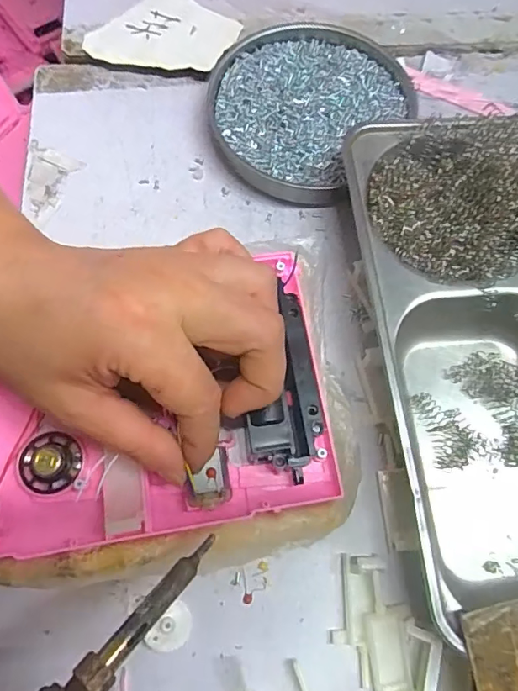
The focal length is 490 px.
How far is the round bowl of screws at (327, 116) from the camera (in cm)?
33.9
